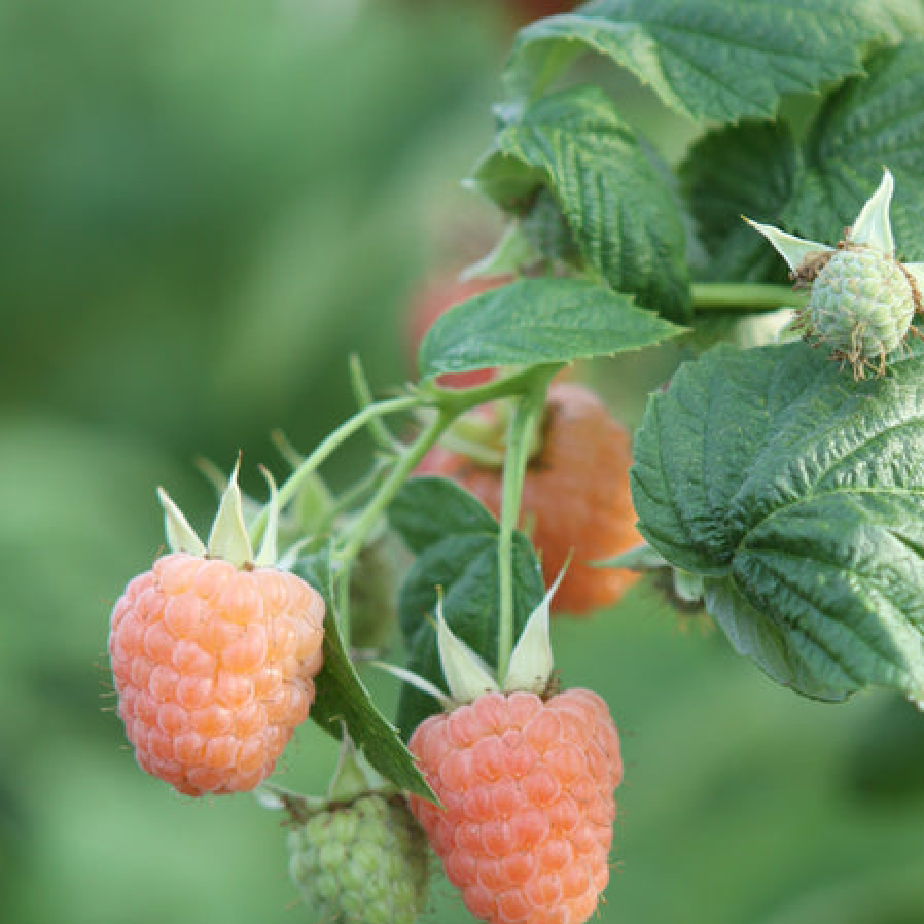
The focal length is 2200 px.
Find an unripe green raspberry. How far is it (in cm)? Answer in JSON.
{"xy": [863, 285], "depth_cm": 19.0}
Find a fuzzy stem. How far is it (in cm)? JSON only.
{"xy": [511, 511], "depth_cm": 21.8}
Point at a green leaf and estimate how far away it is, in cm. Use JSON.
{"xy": [840, 515], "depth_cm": 18.8}
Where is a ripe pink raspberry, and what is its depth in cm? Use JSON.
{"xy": [523, 805], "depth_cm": 20.9}
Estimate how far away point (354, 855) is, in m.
0.213
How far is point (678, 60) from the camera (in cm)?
22.4
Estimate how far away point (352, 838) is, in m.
0.214
